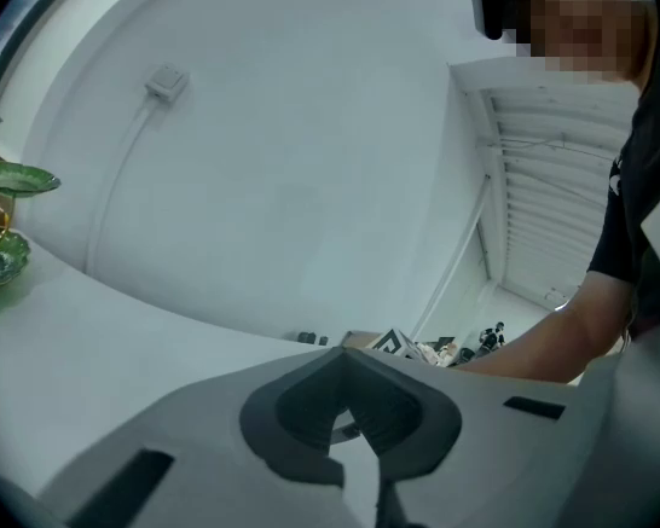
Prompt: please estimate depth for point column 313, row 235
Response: 64.3cm

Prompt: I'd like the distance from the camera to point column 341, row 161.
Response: 58.7cm

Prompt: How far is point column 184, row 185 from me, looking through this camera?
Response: 39.1cm

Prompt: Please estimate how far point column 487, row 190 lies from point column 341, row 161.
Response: 174.6cm

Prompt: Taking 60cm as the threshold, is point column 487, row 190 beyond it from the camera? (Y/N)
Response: Y

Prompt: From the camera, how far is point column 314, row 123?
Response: 49.2cm

